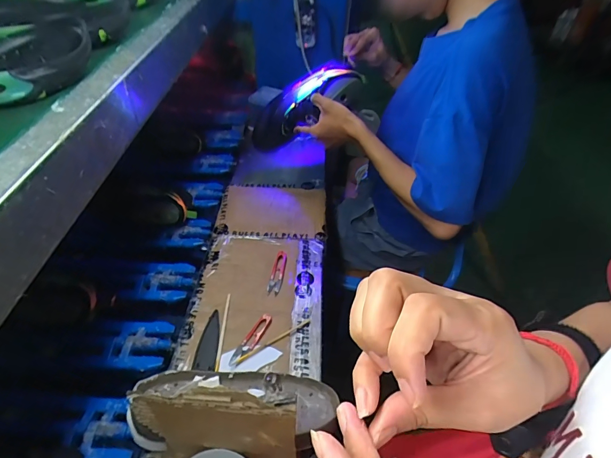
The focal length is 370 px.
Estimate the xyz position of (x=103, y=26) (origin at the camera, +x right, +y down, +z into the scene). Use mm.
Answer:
(-305, -305, 564)

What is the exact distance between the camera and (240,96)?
1.399 metres

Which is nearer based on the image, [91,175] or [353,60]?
[91,175]

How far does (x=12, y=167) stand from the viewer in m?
0.325

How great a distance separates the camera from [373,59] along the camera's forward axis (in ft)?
2.833

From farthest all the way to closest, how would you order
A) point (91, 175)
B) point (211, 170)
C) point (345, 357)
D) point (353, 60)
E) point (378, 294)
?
point (345, 357)
point (211, 170)
point (353, 60)
point (91, 175)
point (378, 294)

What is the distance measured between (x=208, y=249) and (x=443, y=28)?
0.639m

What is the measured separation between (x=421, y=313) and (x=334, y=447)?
0.068 meters

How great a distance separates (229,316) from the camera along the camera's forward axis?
65.5 centimetres

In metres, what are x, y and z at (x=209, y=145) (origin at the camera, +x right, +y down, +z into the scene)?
(-0.283, -0.245, 1.103)

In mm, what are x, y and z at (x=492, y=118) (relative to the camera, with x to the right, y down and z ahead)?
(297, -176, 594)

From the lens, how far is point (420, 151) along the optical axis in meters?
0.655

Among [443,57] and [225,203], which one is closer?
[443,57]

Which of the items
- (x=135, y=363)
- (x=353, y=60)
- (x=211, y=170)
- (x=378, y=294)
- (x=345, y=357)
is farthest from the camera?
(x=345, y=357)

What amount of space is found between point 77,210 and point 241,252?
395mm

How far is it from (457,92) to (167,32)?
0.486 metres

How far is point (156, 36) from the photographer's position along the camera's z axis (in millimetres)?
600

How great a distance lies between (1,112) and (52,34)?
0.441 ft

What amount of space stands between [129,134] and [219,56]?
988 mm

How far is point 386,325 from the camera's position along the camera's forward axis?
0.173 metres

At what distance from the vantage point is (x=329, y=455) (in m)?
0.156

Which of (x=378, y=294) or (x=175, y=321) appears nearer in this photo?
(x=378, y=294)

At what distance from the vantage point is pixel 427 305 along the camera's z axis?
0.542 ft
